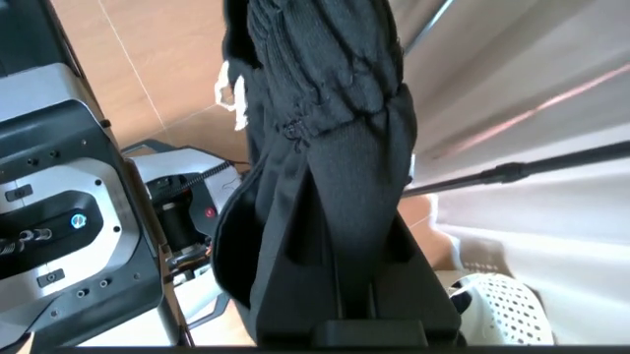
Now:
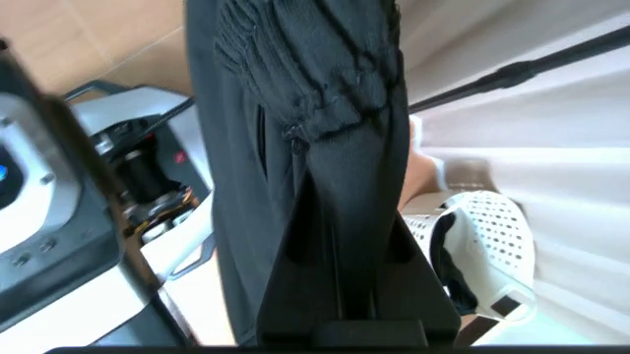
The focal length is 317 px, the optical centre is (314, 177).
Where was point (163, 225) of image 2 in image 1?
[183, 275]
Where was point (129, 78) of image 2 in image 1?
[176, 139]
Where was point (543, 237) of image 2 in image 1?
[561, 330]
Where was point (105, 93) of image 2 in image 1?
[154, 151]
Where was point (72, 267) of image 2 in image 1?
[119, 305]
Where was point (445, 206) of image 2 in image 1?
[459, 285]
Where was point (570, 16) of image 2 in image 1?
[564, 125]
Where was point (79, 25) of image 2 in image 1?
[143, 91]
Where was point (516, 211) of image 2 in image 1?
[532, 299]
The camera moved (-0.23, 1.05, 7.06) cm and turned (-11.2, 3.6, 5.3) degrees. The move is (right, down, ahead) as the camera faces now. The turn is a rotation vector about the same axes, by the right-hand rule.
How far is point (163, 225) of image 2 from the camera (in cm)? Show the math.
In image 1: (183, 275)
Lens distortion: small
With the camera's turn undone = (183, 275) rotated by (11.2, -3.6, -5.3) degrees = (172, 224)
Disparity in x = 172 - 163 = 9 px, too small to triangulate
Estimated depth ~ 96.0 cm
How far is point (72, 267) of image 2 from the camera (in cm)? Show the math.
In image 1: (119, 305)
Lens distortion: small
With the camera's turn undone = (119, 305) rotated by (11.2, -3.6, -5.3) degrees = (114, 258)
Disparity in x = 114 - 72 = 42 px
Pixels from centre = 114 - 314 = -200 px
Depth = (focal length * move right - pixels from centre * move ahead) / disparity = (317 * (-0.23) - (-200) * 7.06) / 42 = (-72.91 - (-1412)) / 42 = 1339.09 / 42 = 31.9 cm
